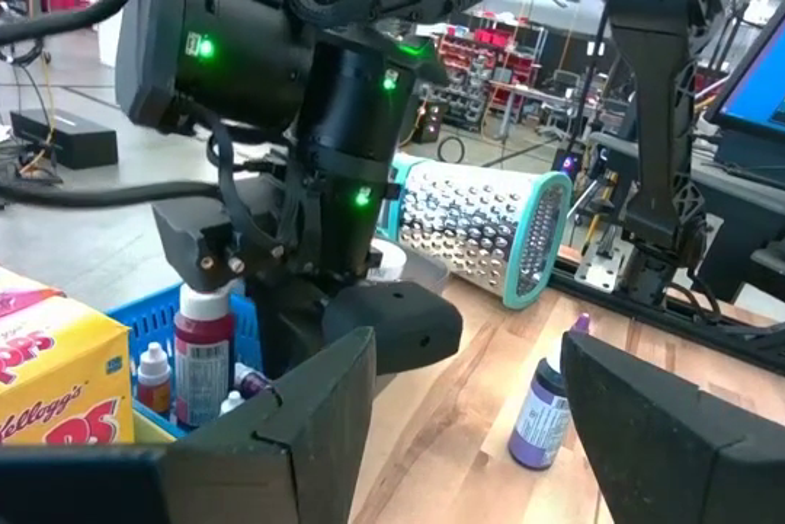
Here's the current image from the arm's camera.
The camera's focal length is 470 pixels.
Figure out whether the white cap at [205, 306] lies left or right of the hand.
Left

Along the gripper's forward direction, how far do the fingertips have left to the white cap at [205, 306]? (in inches)
6 inches

